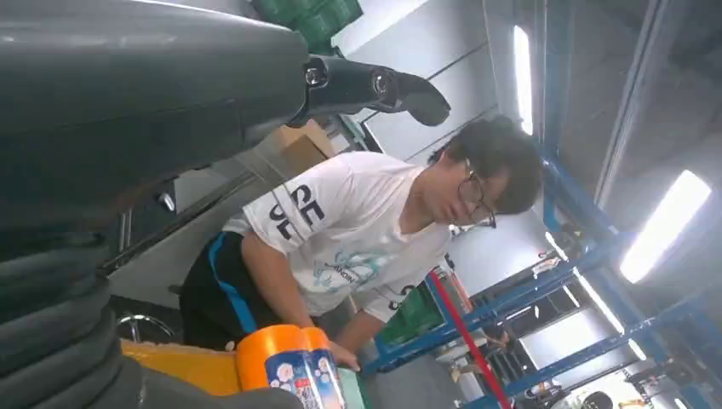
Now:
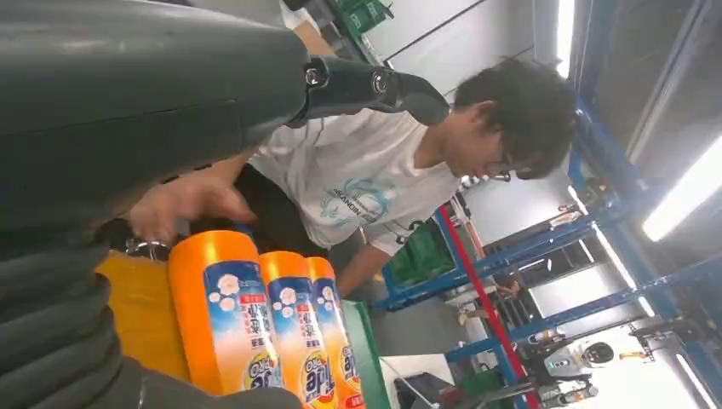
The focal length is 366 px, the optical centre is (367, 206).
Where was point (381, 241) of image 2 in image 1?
[373, 307]
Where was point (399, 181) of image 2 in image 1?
[389, 247]
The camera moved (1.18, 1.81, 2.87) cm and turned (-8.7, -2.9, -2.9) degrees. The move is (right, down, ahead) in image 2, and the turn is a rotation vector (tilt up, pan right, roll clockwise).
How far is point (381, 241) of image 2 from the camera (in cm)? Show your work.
Match in image 1: (373, 307)
Lens distortion: small
With the camera's turn undone = (373, 307) rotated by (8.7, 2.9, 2.9) degrees = (388, 250)
Disparity in y = 250 − 241 = 9 px, too small to triangulate
Estimated depth ≈ 94.8 cm
